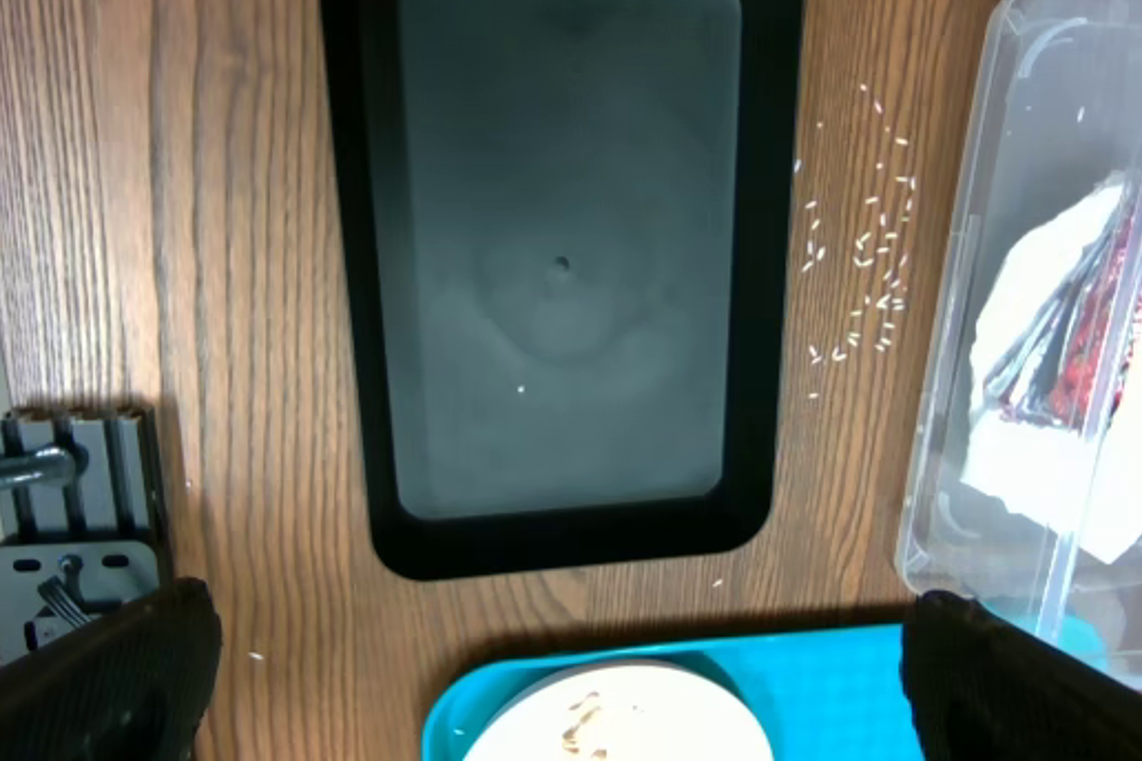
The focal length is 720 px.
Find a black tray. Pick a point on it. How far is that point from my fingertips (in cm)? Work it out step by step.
Where the fingertips would meet: pixel (558, 619), depth: about 9.5 cm
Black tray: pixel (565, 98), depth: about 31.6 cm
Ahead = object depth - fingertip depth = 31.6 - 9.5 = 22.1 cm
Right of the fingertips: about 0.1 cm
Down from the fingertips: about -15.1 cm
Total distance = sqrt(ahead^2 + right^2 + down^2) = sqrt(22.1^2 + 0.1^2 + (-15.1)^2) = 26.8 cm
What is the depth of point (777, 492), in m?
0.387
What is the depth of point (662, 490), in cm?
37.4
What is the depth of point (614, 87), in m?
0.318
